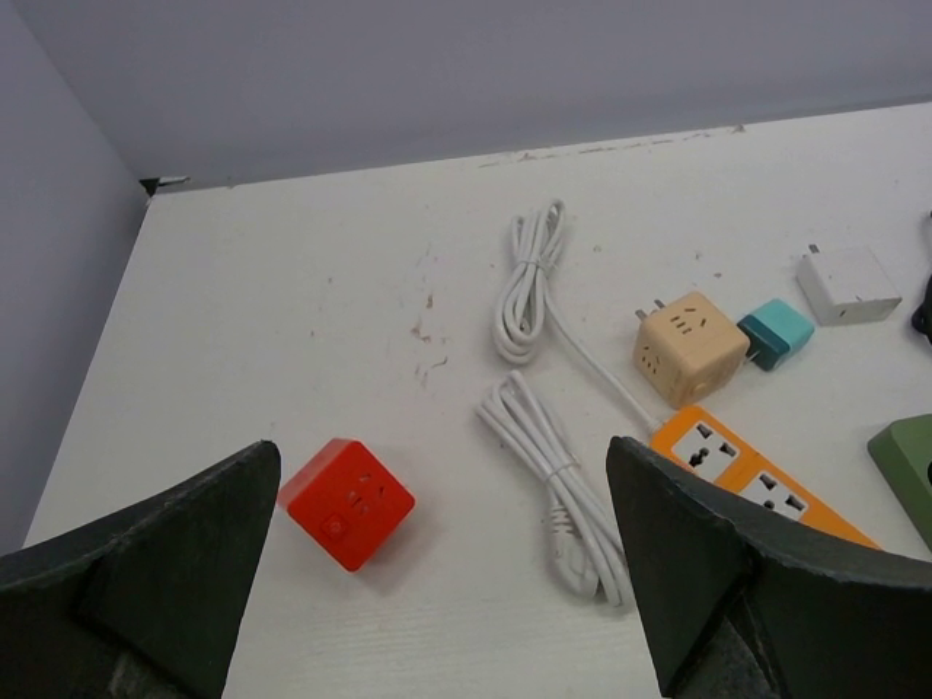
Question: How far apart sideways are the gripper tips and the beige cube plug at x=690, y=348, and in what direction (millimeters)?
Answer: right by 159

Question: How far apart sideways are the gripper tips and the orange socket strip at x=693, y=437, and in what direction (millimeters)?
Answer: right by 156

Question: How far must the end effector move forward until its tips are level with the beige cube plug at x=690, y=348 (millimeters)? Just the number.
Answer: 182

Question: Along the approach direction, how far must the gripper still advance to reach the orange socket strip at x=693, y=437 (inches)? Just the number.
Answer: 5.1

